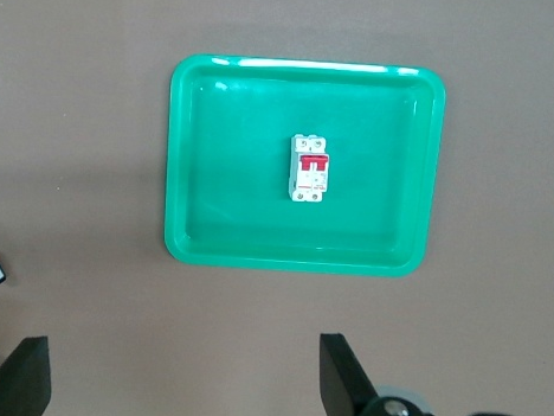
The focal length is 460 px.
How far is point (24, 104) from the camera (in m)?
0.59
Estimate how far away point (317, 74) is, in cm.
55.4
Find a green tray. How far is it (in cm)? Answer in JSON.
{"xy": [239, 108], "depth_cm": 58.2}
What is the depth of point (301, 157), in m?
0.53
